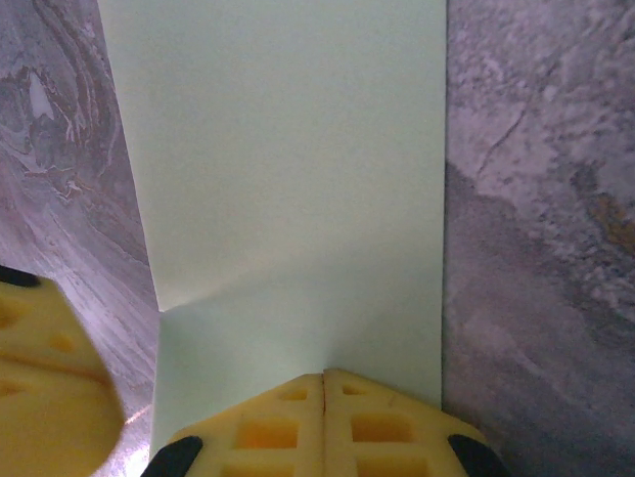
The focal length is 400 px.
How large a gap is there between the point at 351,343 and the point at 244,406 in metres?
0.025

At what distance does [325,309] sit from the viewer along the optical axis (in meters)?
0.088

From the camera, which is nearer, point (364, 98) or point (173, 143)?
point (364, 98)

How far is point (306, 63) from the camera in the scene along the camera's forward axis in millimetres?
75

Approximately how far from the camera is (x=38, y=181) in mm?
187

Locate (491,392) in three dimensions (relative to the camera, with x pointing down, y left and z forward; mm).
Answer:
(27, -30, 68)

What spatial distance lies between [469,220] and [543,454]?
0.135 ft

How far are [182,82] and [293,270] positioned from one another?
54 mm

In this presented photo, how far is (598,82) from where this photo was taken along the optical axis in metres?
0.048

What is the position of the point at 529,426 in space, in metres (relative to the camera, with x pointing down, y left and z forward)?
(0.031, -0.035, 0.065)

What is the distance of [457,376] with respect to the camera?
0.072 m

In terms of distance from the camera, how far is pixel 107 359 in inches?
7.51

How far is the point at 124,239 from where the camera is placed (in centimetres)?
14.5

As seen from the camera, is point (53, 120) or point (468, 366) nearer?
point (468, 366)

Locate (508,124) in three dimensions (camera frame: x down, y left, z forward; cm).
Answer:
(-1.6, -2.7, 5.6)

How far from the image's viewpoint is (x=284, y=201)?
0.087m

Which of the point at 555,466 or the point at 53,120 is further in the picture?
the point at 53,120

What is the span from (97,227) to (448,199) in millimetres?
142

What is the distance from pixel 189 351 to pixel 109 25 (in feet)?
0.334

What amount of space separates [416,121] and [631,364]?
0.153ft

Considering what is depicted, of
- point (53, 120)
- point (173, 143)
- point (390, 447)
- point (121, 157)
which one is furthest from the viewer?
point (53, 120)

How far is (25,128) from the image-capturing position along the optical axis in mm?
180

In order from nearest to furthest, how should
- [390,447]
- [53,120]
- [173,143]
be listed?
[390,447] → [173,143] → [53,120]
